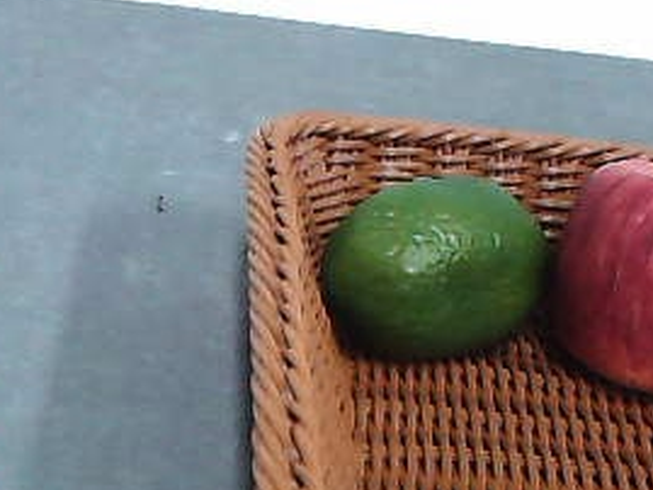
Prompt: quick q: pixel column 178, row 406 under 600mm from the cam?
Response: Yes

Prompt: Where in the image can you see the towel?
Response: Towel not visible

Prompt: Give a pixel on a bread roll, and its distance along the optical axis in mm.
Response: Not in the image

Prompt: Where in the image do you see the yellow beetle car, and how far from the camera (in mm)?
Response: Not found

